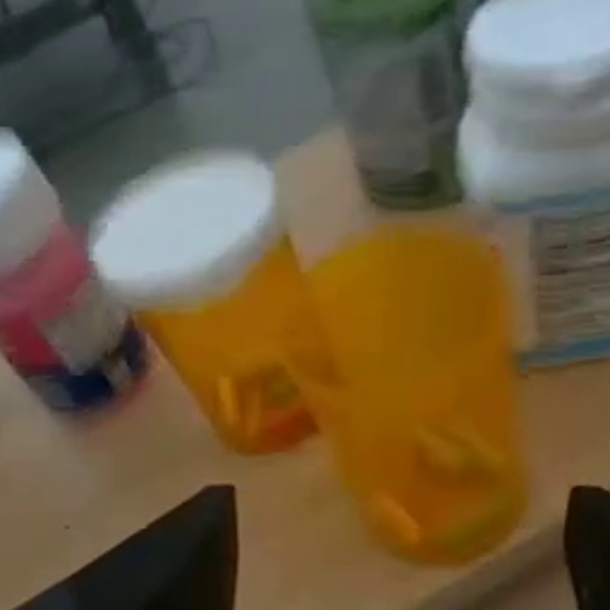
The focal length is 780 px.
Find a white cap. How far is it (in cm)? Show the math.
Position in the image: (185, 230)
Edges: (94, 242), (277, 217)
Size in the image = √((277 − 94)² + (242 − 217)²) = 185 px
Actual size ≈ 4.3 cm
Depth = focal length × actual size / size in the image = 780 × 4.3 / 185 = 18.1 cm
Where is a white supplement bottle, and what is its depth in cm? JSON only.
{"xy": [584, 120], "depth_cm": 14.6}
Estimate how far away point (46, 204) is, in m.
0.197
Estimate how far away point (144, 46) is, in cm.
256.6
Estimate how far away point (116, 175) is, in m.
2.186
